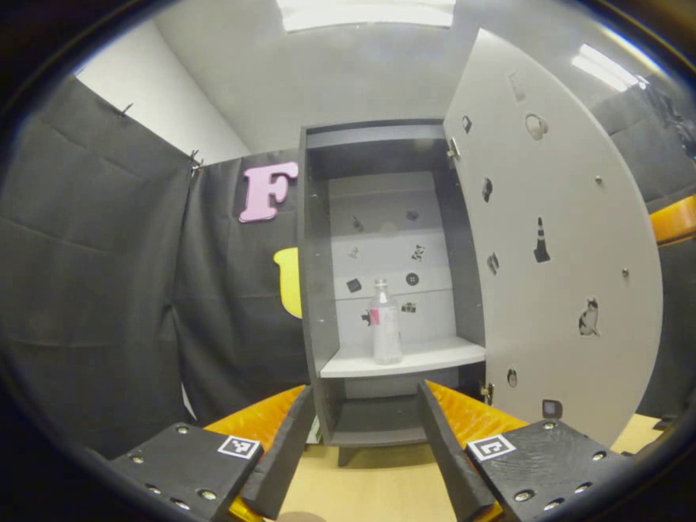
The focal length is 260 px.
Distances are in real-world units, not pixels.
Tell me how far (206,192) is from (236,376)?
0.991 m

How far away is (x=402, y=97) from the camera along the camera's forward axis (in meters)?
1.909

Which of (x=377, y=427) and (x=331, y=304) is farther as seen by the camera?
(x=331, y=304)

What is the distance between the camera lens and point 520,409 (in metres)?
0.261

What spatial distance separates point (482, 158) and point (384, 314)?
0.390 metres

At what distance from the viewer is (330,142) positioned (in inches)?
22.62

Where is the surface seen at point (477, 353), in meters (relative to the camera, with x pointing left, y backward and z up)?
(-0.268, -0.450, -0.223)

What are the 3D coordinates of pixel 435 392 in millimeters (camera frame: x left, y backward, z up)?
(-49, -122, -87)

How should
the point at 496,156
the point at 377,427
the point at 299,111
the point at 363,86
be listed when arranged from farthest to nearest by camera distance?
the point at 299,111
the point at 363,86
the point at 377,427
the point at 496,156

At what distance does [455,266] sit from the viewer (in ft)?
2.190

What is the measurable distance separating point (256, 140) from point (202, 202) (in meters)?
1.961

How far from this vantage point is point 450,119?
0.461m

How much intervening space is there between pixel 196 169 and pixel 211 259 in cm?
65.5

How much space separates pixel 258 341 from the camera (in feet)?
2.967

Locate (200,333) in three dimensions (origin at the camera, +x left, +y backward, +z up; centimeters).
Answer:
(63.1, -90.7, -34.3)

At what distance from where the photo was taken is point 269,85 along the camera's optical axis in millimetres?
1680

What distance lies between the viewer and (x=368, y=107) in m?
2.077

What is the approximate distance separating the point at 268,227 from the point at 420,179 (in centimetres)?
64.5

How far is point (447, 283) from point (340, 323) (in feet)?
1.162

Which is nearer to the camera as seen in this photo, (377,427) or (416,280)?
(377,427)

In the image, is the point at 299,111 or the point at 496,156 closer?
the point at 496,156

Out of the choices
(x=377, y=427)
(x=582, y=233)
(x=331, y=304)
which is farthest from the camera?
(x=331, y=304)

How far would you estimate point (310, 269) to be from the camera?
1.707ft
